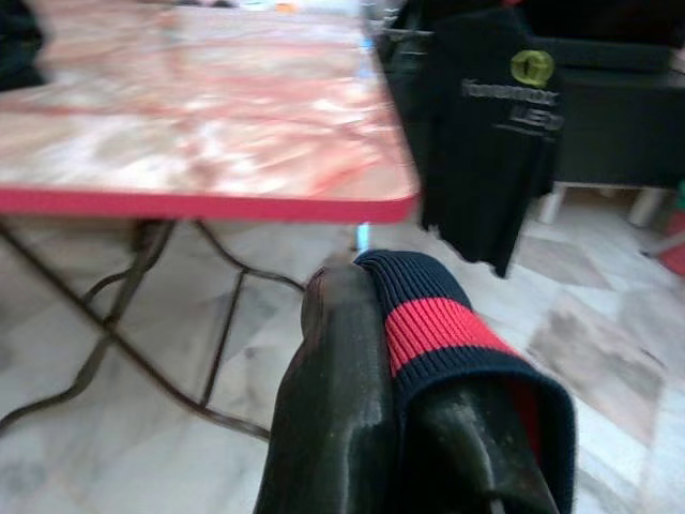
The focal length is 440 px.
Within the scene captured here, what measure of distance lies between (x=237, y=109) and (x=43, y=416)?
2.839ft

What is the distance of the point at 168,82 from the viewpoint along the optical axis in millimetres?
437

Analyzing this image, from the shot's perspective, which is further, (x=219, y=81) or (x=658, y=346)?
(x=658, y=346)

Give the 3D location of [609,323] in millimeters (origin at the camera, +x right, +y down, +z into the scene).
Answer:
(721, 187, 1193)

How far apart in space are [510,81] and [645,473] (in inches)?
32.51

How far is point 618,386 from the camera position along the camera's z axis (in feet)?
3.383

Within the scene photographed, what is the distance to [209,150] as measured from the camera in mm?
308

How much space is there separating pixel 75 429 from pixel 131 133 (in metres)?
0.799

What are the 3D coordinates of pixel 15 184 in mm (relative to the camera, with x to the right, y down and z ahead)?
(-200, -43, 261)

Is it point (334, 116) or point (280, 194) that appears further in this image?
point (334, 116)

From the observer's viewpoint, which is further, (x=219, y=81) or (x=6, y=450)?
(x=6, y=450)

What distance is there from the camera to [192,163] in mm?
290

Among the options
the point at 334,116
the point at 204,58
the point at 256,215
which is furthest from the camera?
the point at 204,58

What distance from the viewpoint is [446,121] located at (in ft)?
3.201

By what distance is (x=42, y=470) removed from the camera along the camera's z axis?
81.4 centimetres

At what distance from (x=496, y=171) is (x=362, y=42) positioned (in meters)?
0.421

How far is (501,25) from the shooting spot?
2.681ft

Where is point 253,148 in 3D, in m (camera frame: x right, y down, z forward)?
(-0.067, -0.077, 0.312)

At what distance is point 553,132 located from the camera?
0.826m

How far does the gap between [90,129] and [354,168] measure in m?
0.210

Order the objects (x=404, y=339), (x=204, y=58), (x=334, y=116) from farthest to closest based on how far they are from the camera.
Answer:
1. (x=204, y=58)
2. (x=334, y=116)
3. (x=404, y=339)

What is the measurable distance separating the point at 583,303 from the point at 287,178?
48.39 inches

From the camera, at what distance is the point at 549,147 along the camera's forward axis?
2.755 feet
